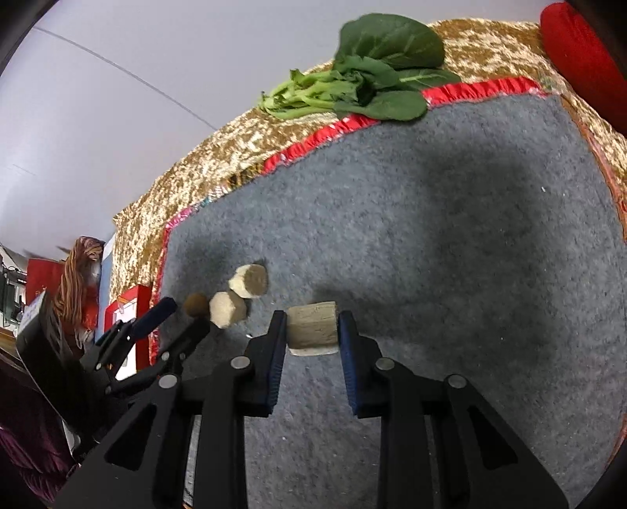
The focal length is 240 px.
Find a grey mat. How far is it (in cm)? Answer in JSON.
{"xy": [432, 235], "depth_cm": 11.1}
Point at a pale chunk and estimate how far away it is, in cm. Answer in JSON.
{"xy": [312, 329], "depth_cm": 11.0}
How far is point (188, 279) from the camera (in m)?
0.213
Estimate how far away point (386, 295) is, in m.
0.121
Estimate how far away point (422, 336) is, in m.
0.107
